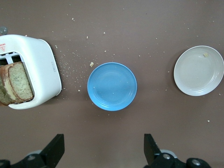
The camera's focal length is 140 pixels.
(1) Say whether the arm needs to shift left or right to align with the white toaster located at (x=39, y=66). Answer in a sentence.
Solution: I'm going with left.
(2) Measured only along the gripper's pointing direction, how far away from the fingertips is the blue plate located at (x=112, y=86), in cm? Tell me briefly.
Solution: Roughly 39.7 centimetres ahead of the tips.
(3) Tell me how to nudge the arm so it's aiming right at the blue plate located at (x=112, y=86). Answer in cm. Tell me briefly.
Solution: Just 0.5 centimetres to the right and 2.4 centimetres up.
